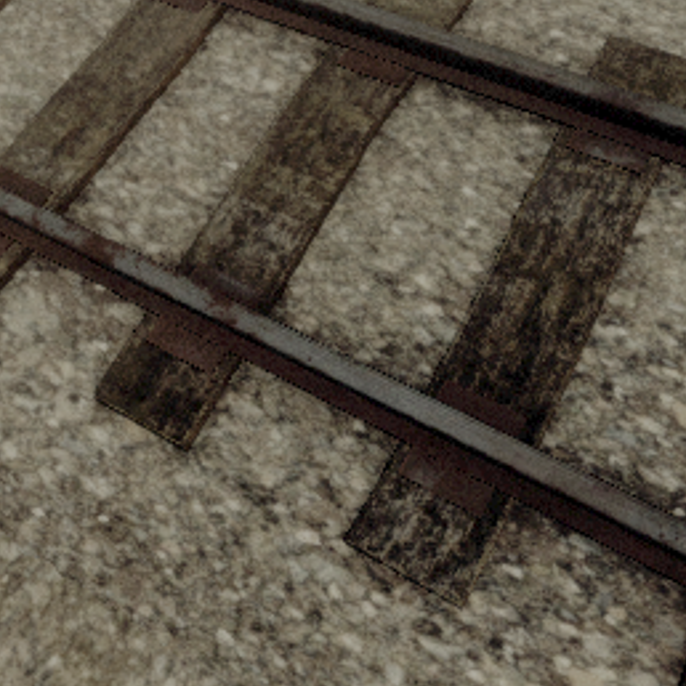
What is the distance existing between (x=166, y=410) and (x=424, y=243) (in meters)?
1.21

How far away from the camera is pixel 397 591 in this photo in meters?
2.93

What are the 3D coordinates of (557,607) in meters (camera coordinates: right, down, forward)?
(0.67, 0.82, 2.89)

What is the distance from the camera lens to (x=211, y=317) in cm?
311

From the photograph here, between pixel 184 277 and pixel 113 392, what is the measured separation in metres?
0.51

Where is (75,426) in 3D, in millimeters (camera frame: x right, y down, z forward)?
(-1019, 302, 3203)

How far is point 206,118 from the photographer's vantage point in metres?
3.77

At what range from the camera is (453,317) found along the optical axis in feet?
10.9

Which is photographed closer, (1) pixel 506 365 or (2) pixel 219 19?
(1) pixel 506 365

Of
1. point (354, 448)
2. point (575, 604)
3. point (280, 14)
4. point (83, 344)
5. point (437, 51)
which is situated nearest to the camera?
point (575, 604)

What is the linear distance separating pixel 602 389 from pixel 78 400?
1.95 metres

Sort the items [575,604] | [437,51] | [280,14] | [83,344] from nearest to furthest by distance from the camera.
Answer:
[575,604] < [83,344] < [437,51] < [280,14]

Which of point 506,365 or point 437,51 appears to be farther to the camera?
point 437,51

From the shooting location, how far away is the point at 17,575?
3145mm

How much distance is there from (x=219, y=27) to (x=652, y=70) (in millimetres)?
1996

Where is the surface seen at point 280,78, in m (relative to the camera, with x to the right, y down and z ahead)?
(-0.30, -1.24, 3.83)

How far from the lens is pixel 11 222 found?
3483mm

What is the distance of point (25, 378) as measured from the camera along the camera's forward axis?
10.8 feet

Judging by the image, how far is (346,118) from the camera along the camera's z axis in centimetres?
365

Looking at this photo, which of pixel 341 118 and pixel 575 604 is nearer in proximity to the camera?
pixel 575 604

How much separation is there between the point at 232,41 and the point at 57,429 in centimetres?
200

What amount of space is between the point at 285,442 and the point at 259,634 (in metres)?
0.64

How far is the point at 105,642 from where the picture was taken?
304 centimetres
